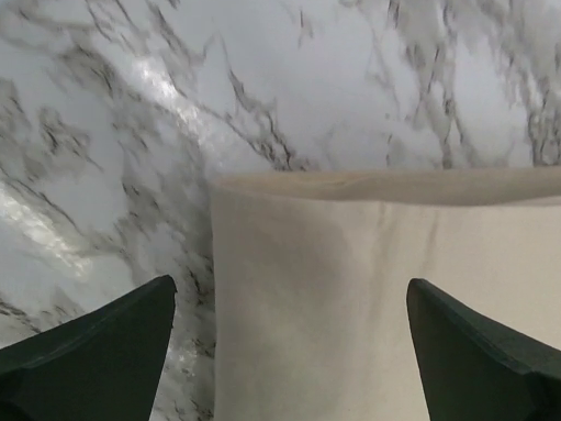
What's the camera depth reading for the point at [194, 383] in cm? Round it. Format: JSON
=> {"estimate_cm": 25}
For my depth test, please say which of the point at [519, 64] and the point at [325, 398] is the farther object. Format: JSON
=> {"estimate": "point at [519, 64]"}
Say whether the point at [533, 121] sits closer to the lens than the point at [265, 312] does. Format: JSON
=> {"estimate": false}
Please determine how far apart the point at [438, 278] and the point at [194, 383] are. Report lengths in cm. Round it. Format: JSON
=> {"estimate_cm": 15}
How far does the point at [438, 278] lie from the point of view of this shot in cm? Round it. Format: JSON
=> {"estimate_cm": 20}
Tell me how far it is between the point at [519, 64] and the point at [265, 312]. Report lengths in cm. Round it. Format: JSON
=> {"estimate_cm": 24}
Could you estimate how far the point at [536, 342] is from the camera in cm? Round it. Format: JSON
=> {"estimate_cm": 8}
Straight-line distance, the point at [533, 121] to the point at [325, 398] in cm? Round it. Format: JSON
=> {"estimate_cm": 23}
